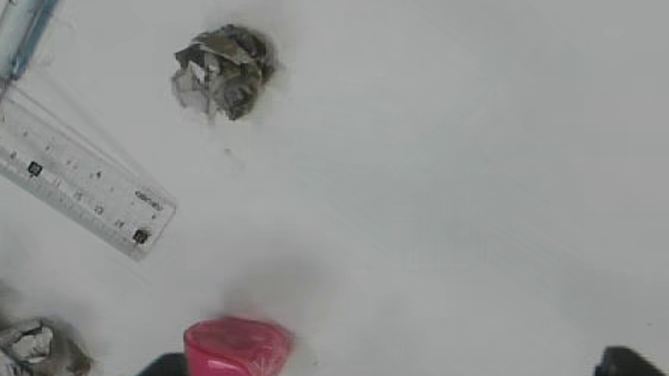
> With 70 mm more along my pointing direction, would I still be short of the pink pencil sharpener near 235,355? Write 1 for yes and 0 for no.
1
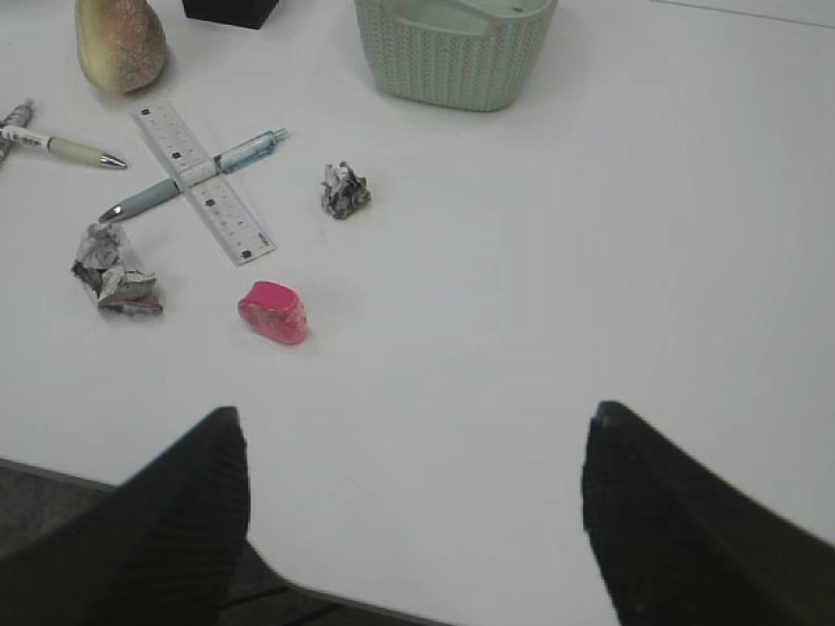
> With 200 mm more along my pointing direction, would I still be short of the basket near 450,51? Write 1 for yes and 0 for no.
1
